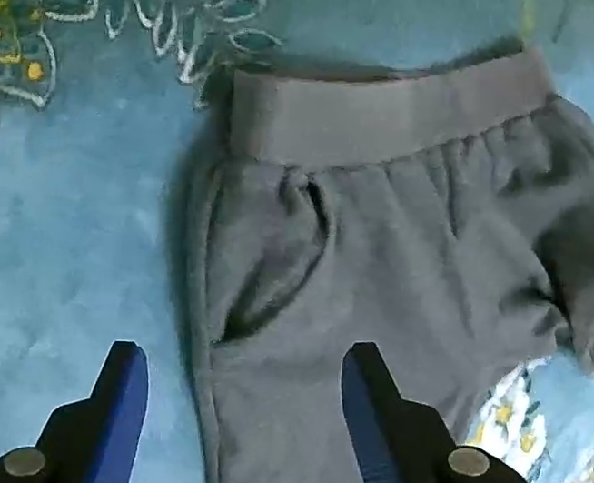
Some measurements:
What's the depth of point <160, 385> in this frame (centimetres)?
26.3 cm
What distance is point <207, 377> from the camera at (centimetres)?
25.7 cm
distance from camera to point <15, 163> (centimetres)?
20.2 cm
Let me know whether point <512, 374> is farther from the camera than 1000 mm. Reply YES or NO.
NO
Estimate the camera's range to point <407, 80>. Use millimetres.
279 mm
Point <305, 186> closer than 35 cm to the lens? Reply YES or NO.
YES
